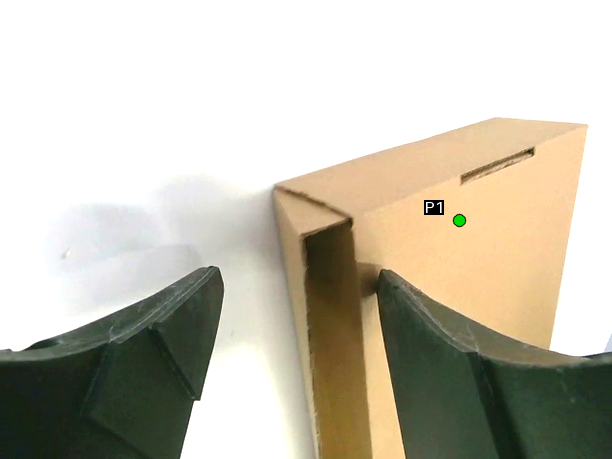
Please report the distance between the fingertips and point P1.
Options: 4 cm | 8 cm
8 cm
